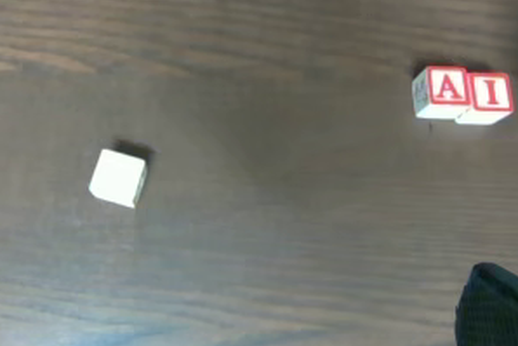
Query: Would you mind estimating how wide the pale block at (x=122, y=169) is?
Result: Approximately 1.3 in
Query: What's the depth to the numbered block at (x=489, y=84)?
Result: Approximately 16.0 in
